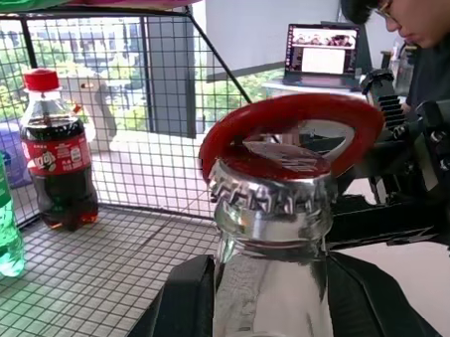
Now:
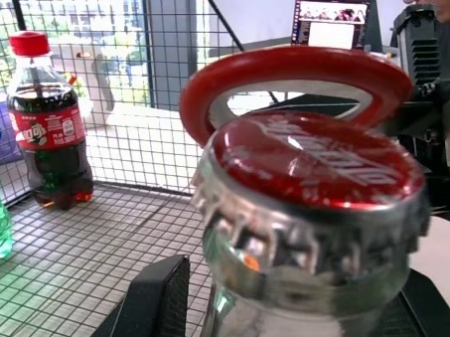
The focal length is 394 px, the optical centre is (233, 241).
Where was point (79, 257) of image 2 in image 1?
[87, 275]
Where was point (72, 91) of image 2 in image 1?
[79, 121]
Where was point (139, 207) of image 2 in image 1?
[142, 227]
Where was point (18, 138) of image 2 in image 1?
[29, 165]
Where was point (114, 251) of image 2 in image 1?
[119, 268]
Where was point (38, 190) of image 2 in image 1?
[46, 212]
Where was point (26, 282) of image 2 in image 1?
[38, 298]
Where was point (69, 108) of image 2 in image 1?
[76, 137]
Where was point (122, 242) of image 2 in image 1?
[126, 260]
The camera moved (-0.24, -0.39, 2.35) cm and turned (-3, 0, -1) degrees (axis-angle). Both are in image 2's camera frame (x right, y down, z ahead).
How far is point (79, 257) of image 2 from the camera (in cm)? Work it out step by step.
Same point in image 1: (87, 275)
Lens distortion: small
Without the rotation = (87, 275) rotated by (3, 0, 1) degrees = (87, 252)
Shift in x = 87 - 79 = 8 px, too small to triangulate
Depth by eye ~ 32.3 cm
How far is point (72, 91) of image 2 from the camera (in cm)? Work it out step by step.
Same point in image 1: (79, 121)
Lens distortion: small
Without the rotation = (79, 121) rotated by (3, 0, 1) degrees = (79, 95)
Shift in x = 79 - 72 = 7 px, too small to triangulate
Depth by eye ~ 35.1 cm
